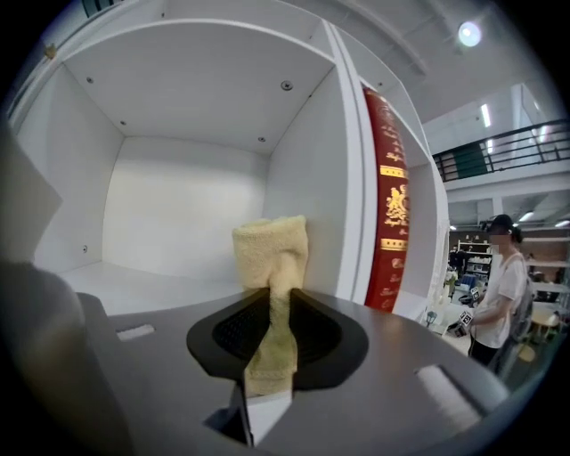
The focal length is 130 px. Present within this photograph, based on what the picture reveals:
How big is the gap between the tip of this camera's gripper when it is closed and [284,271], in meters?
0.02

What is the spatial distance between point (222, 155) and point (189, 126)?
94 millimetres

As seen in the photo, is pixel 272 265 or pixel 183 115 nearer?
pixel 272 265

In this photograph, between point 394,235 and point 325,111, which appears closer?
point 394,235

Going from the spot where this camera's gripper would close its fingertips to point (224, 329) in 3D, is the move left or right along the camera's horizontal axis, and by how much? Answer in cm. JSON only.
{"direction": "left", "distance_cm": 2.2}

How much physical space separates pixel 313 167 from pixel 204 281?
0.29 m

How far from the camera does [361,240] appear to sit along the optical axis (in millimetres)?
84

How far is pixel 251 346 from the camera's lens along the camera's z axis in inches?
2.90

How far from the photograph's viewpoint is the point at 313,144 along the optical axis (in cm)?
12.6

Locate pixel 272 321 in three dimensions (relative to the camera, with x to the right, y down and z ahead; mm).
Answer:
(-10, 84, 102)

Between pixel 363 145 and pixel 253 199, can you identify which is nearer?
pixel 363 145

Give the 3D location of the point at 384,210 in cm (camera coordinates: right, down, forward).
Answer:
(7.6, -1.1, 8.8)

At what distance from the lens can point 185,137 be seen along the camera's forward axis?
0.738 ft

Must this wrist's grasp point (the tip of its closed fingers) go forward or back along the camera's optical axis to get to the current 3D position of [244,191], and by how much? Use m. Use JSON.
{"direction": "forward", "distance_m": 0.182}

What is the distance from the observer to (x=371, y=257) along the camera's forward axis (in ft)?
0.28

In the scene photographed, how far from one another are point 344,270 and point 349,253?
0.01 meters

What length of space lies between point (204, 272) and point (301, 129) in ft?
1.03

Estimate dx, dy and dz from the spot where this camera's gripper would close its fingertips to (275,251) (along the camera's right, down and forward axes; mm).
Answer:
(0, -31, 4)

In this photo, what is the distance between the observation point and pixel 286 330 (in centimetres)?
9.9

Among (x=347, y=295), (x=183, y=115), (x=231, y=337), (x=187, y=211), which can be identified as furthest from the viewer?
(x=187, y=211)

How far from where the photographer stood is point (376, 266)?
3.45 inches

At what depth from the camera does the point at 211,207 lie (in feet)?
0.86

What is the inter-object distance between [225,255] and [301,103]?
30.5 cm

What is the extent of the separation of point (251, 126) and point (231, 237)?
223 millimetres

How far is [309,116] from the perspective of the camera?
0.450ft

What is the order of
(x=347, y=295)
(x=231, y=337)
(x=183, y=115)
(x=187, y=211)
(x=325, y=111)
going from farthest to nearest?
(x=187, y=211)
(x=183, y=115)
(x=325, y=111)
(x=347, y=295)
(x=231, y=337)

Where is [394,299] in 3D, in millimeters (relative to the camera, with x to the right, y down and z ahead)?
(92, 63, 86)
